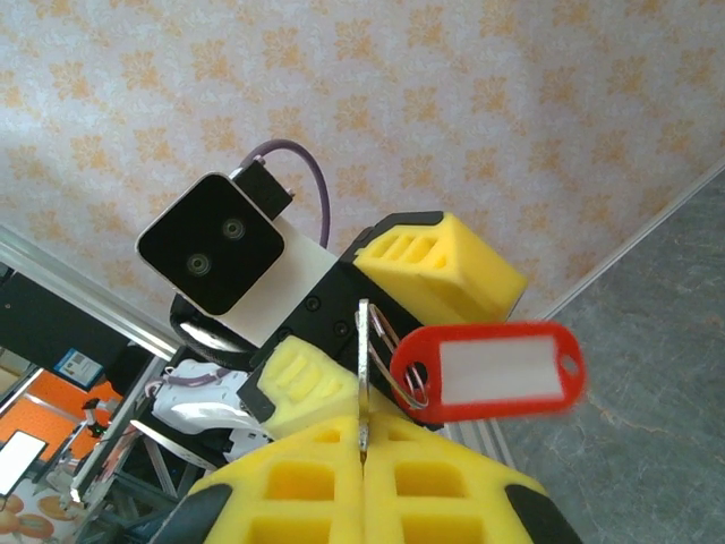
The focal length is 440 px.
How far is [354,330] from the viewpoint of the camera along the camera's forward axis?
0.17 m

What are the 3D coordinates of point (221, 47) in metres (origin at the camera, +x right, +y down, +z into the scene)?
(-0.187, -0.284, 0.565)

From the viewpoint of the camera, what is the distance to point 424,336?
0.334ft

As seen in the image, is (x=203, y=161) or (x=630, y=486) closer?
(x=630, y=486)

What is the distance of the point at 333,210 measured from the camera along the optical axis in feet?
2.18

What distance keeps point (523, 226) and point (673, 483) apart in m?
0.39

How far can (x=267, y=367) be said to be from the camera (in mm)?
137

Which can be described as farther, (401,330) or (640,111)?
(640,111)

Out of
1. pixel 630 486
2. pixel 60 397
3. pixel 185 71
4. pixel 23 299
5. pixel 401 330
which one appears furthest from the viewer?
pixel 60 397

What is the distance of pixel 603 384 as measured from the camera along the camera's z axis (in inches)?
20.49

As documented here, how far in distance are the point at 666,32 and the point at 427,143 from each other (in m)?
0.34

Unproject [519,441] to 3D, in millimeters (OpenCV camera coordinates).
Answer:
(196, 222, 565)

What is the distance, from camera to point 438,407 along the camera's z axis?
0.321 ft

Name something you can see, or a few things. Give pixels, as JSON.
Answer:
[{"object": "key", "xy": [363, 351]}]

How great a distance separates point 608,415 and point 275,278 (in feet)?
1.53

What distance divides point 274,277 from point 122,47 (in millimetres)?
553

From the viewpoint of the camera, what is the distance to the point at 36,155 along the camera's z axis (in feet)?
2.02

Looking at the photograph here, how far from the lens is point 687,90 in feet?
2.00
